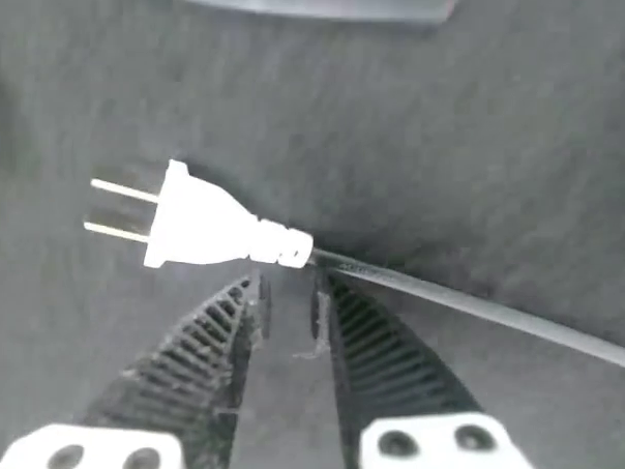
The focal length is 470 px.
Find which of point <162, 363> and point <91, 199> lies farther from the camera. point <91, 199>
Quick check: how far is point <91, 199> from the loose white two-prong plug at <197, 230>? about 1.1 inches
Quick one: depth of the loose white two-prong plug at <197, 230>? about 4.5 inches
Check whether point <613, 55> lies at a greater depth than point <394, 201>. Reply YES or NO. NO
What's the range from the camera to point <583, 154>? about 3.9 inches
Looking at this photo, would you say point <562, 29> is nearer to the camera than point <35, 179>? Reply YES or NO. YES
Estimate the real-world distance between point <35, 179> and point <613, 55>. about 5.0 inches
